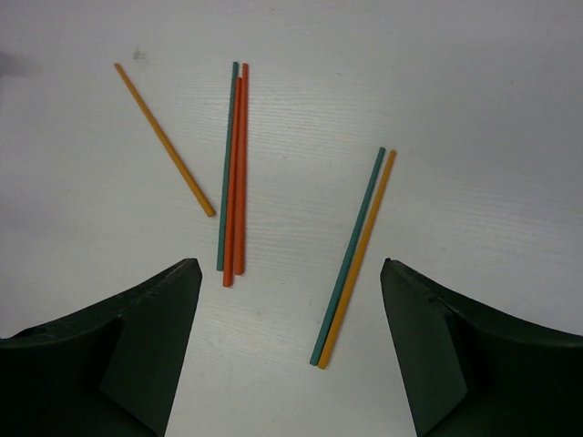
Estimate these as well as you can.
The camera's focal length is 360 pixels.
Question: If your gaze crosses the photo side to side and lands on the teal stick at [351, 249] later than the orange stick at [230, 232], which edge is it heading toward, right or left?
Answer: right

Question: Numbering them 1 and 2 from the left in this photo, which gets number 1, the orange stick at [230, 232] or the teal stick at [351, 249]?
Answer: the orange stick

